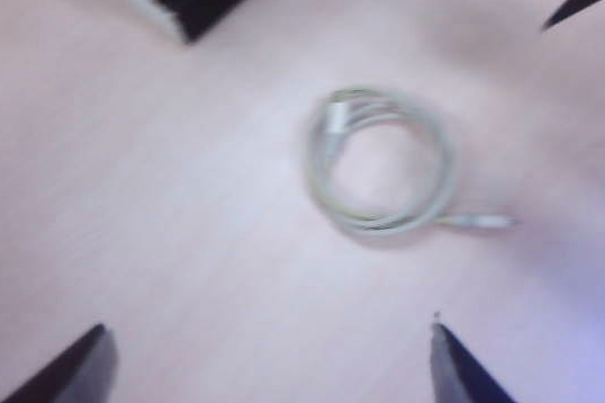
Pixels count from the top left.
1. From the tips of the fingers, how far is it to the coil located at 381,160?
Close to 179 mm.
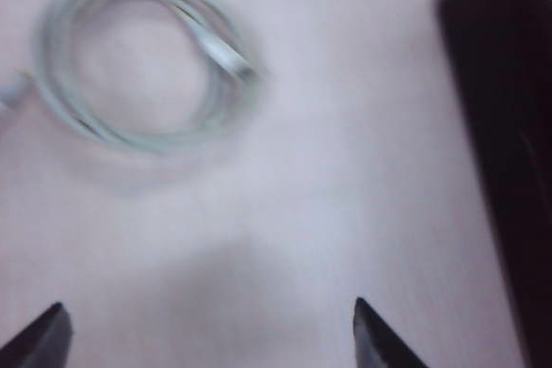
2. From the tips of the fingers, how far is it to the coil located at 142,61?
Close to 114 mm.
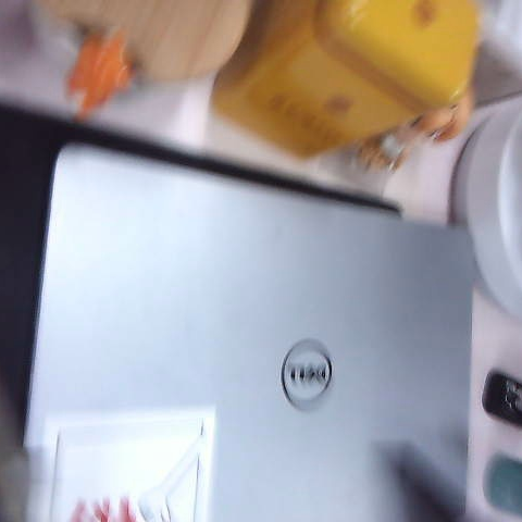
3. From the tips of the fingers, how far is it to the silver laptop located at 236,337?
Close to 203 mm.
